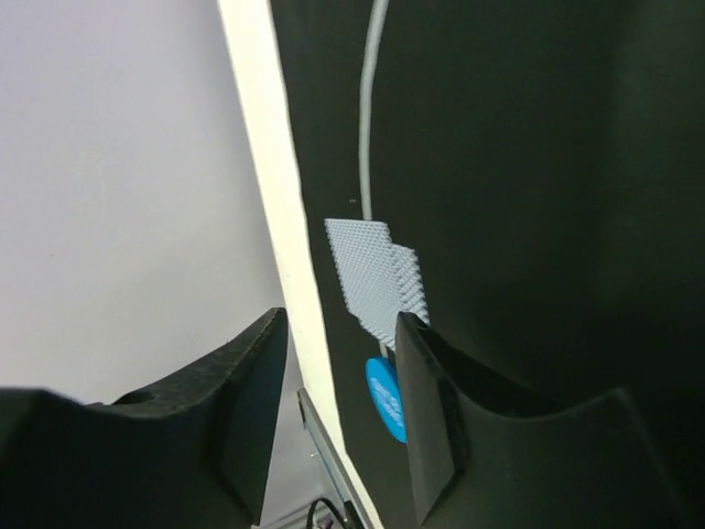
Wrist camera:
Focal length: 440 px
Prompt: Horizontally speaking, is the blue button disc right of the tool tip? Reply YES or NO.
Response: YES

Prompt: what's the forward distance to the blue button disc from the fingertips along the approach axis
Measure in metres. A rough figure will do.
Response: 0.03

